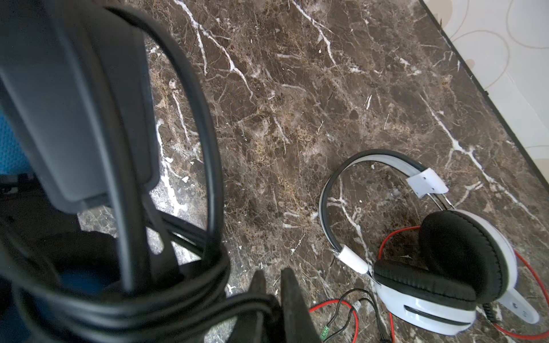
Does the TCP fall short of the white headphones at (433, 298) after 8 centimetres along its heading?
no
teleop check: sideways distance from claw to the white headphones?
right by 16.4 centimetres
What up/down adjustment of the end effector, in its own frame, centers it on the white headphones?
down by 11.0 centimetres
